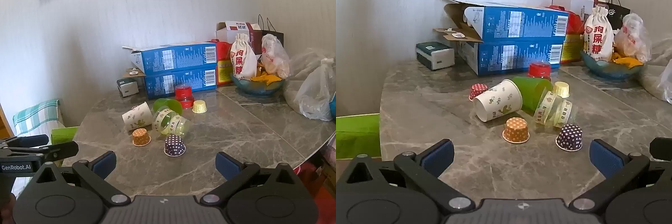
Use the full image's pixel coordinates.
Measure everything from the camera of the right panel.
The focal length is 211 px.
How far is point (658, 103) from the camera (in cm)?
57.1
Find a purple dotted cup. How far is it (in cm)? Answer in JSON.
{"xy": [569, 137], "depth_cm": 35.6}
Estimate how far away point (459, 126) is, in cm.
39.9
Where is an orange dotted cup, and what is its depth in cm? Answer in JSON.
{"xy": [515, 130], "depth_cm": 36.4}
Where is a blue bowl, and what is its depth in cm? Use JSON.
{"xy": [611, 65], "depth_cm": 64.1}
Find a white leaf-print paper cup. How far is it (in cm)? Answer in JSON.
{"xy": [498, 99], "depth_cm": 40.6}
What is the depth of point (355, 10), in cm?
52.4
